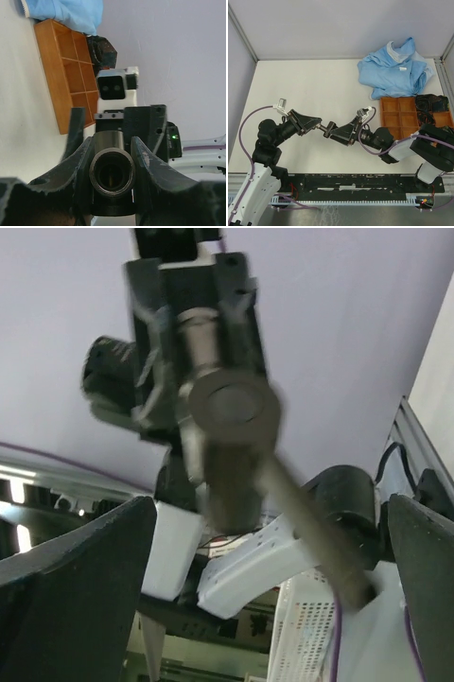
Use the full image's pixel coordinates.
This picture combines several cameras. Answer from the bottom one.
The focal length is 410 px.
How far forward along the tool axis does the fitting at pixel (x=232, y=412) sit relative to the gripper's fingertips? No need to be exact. around 1 inch
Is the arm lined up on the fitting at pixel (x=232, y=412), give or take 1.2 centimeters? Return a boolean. false
